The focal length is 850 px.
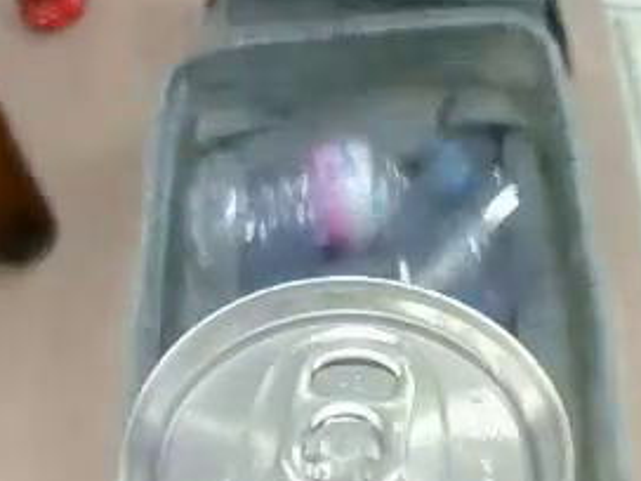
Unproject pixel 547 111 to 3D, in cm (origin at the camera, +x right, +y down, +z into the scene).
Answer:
(12.6, -7.1, 45.9)

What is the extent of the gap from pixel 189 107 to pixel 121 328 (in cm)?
13.5

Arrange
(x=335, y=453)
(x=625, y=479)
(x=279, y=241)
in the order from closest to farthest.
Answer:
(x=335, y=453)
(x=625, y=479)
(x=279, y=241)

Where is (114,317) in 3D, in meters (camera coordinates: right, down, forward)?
(-0.121, 0.045, 0.494)

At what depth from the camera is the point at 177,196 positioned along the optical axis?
0.454 metres

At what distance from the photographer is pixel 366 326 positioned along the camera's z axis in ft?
0.391

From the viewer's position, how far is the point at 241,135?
1.731 ft

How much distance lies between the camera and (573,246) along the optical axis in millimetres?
419

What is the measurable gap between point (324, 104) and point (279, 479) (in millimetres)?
430

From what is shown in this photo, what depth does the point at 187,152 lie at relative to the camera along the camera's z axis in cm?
48.1

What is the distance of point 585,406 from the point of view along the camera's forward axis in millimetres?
385

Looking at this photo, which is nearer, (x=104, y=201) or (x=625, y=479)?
(x=625, y=479)

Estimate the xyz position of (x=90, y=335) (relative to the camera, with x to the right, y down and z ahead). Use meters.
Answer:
(-0.135, 0.056, 0.488)

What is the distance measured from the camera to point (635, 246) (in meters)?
0.506

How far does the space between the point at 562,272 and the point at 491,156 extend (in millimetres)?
106

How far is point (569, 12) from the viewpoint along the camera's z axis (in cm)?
61.6

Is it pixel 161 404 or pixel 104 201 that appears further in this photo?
pixel 104 201

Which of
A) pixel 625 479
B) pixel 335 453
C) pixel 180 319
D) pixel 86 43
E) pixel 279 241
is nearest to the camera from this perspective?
pixel 335 453

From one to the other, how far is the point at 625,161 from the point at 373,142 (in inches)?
6.72

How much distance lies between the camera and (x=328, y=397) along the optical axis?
0.112 metres

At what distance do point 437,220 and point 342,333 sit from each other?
1.294 ft

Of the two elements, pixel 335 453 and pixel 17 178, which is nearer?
pixel 335 453

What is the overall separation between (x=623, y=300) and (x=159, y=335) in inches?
10.65
